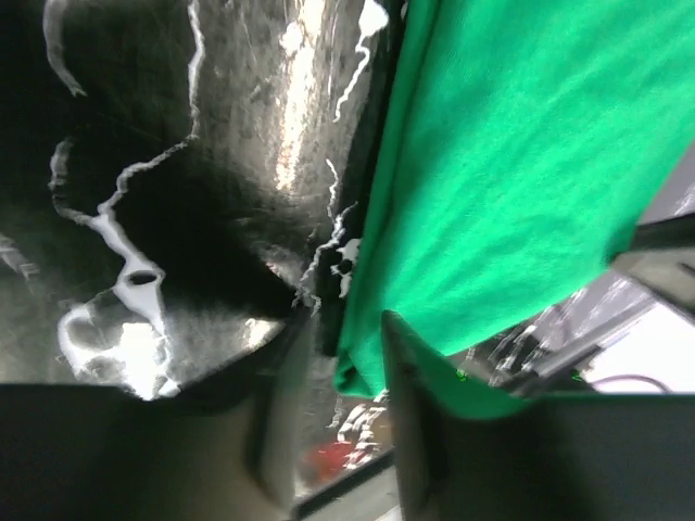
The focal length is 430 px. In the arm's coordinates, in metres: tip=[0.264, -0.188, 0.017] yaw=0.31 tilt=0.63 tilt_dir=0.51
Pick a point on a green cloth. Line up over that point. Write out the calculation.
Green cloth: at (541, 119)
Spot straight below the gripper: (329, 303)
Gap right in the image ≈ 0.077 m
Gap up in the image ≈ 0.056 m
Image right, in the arm's axes = (cos(yaw), sin(yaw)) = (cos(0.31), sin(0.31)) = (0.952, 0.305)
Image up, in the arm's axes = (-sin(yaw), cos(yaw)) = (-0.305, 0.952)
Move = gap right × image right + gap up × image up = 0.077 × (0.952, 0.305) + 0.056 × (-0.305, 0.952) = (0.056, 0.077) m
Target = tip + move = (0.264, -0.188) + (0.056, 0.077) = (0.320, -0.111) m
Length of the move = √(0.056² + 0.077²) = 0.095 m
Lined up already (within 0.02 m)? 0.095 ≥ 0.02, so no
